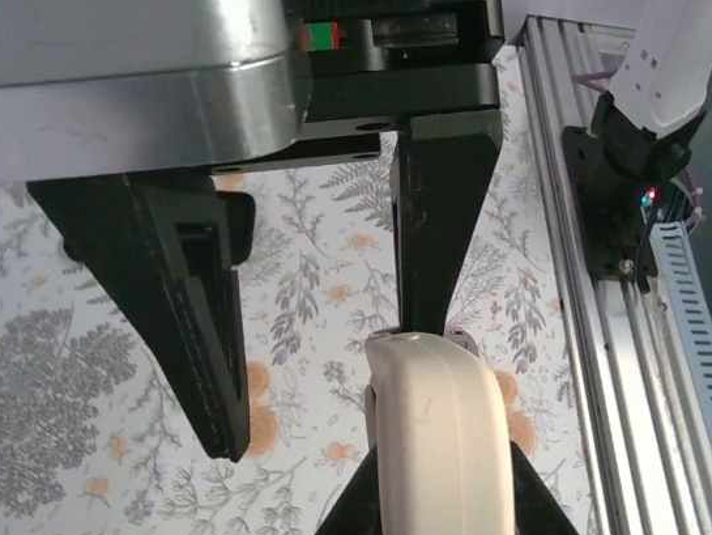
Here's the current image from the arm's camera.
Q: Let me know the depth of the spot at (16, 215). Roughly is fine.
A: approx. 21 in
Q: Guess how far the spot at (533, 417) is from the lens. Roughly is fine.
A: approx. 18 in
Q: How far off is the spot at (167, 212) from whoever took this picture? Roughly is fine.
A: approx. 5 in
